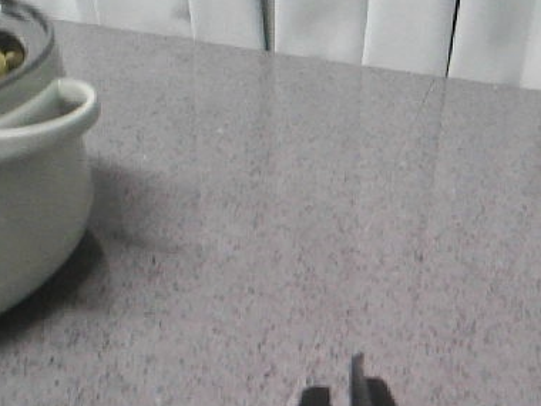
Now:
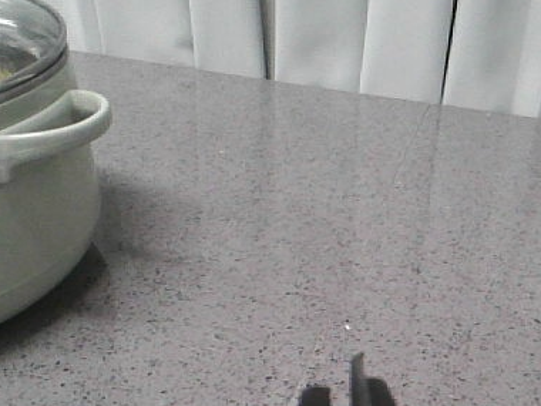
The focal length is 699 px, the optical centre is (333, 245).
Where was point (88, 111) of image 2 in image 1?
[76, 103]
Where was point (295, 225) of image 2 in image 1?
[295, 210]
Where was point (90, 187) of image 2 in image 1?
[81, 176]
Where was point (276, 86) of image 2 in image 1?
[276, 58]
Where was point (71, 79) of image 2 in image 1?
[58, 66]
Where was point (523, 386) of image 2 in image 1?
[528, 382]
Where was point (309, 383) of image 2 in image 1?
[309, 381]
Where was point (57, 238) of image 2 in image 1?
[49, 231]
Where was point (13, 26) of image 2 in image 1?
out of view
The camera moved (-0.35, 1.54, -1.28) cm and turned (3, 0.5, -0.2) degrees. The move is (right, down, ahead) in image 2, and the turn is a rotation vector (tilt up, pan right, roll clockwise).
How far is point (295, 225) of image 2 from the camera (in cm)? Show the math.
Match in image 1: (295, 210)
Lens distortion: small
Without the rotation = (295, 210) rotated by (-3, -0.5, 0.2) degrees = (289, 246)
Parallax in y = 246 - 225 = 21 px
Pixels from centre = 246 - 245 = 1 px
Depth = (focal length * move down - pixels from centre * move ahead) / parallax = (699 * 1.54 - 1 * (-1.28)) / 21 = (1076.46 - (-1.28)) / 21 = 1077.74 / 21 = 51.3 cm
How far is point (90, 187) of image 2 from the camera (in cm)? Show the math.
Match in image 1: (81, 176)
Lens distortion: small
Without the rotation = (81, 176) rotated by (-3, -0.5, 0.2) degrees = (75, 212)
Parallax in y = 212 - 187 = 25 px
Pixels from centre = 212 - 245 = -33 px
Depth = (focal length * move down - pixels from centre * move ahead) / parallax = (699 * 1.54 - (-33) * (-1.28)) / 25 = (1076.46 - 42.24) / 25 = 1034.22 / 25 = 41.4 cm
